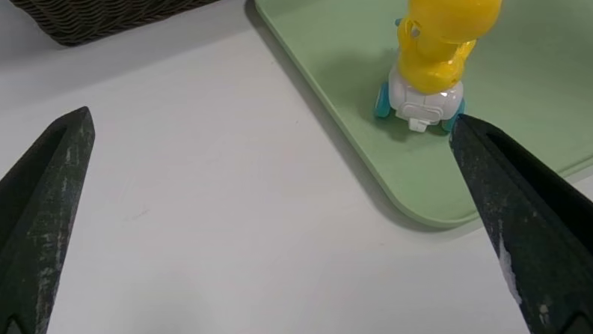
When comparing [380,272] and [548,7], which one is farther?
[548,7]

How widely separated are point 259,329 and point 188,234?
72 mm

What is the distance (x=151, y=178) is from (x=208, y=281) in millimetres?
82

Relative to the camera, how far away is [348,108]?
1.170ft

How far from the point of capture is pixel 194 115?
13.67 inches

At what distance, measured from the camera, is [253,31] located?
40.0cm

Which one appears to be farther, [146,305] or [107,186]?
[107,186]

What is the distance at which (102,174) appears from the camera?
0.315m

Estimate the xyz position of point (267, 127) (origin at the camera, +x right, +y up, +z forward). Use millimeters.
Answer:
(-22, 28, 345)

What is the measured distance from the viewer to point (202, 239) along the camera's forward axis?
0.971ft

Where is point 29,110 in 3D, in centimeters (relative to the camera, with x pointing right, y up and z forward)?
(-20.2, 4.2, 34.0)

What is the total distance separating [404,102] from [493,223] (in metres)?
0.223

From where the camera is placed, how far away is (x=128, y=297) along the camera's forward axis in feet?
0.896

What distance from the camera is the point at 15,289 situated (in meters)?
0.072

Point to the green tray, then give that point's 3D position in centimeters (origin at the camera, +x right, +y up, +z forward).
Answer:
[580, 16], at (23.3, 12.5, 42.3)

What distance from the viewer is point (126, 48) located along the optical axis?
38.1 centimetres

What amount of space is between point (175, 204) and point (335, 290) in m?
0.112
